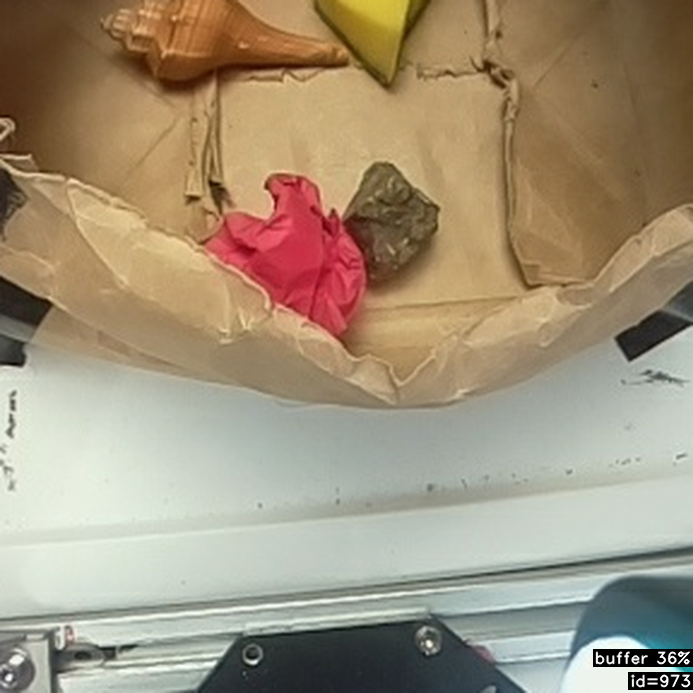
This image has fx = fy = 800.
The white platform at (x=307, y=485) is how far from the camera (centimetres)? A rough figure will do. Around 29cm.
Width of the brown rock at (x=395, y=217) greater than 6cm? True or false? False.
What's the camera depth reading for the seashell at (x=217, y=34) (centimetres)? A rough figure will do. Around 27cm.
